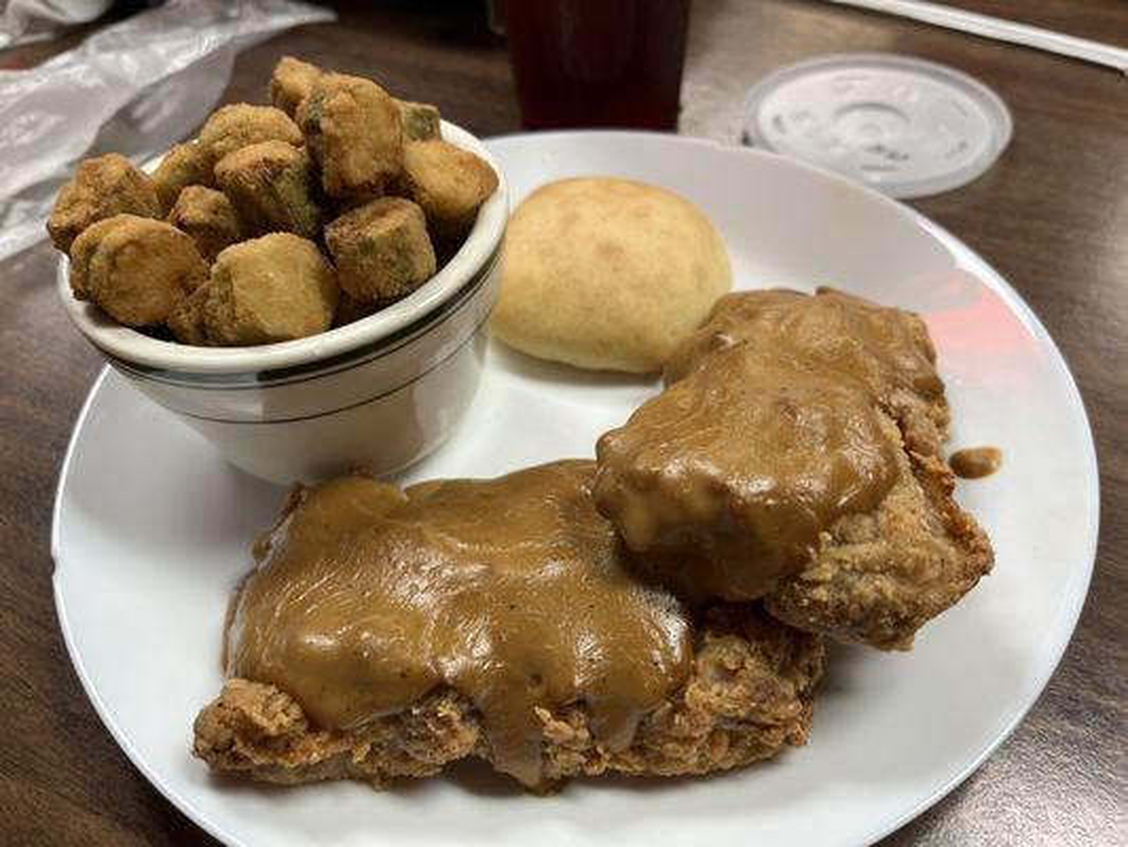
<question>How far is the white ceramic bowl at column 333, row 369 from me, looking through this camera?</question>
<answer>33.2 centimetres.</answer>
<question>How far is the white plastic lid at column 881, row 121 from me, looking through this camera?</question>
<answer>53.1 centimetres.</answer>
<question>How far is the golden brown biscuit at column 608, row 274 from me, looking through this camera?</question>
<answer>40.5 centimetres.</answer>
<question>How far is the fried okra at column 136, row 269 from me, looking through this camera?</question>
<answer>32.1 centimetres.</answer>
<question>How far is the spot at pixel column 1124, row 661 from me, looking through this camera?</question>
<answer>34.6 centimetres.</answer>
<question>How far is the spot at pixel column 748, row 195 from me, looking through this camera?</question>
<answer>44.6 centimetres.</answer>
